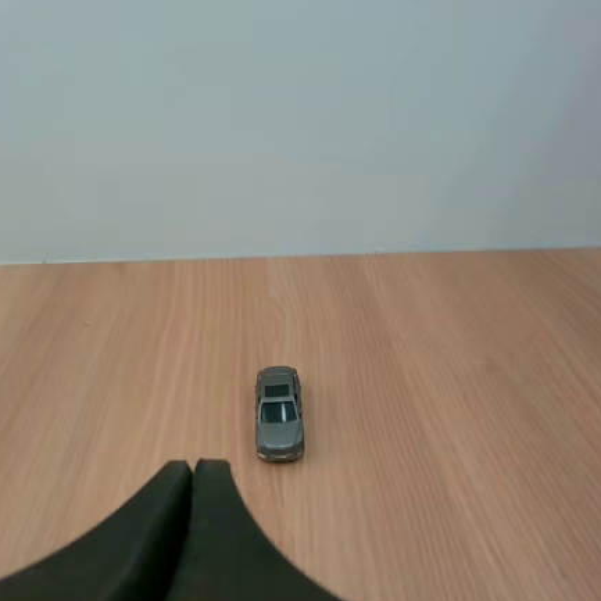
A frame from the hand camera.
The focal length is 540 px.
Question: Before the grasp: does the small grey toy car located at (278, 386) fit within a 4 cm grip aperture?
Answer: Yep

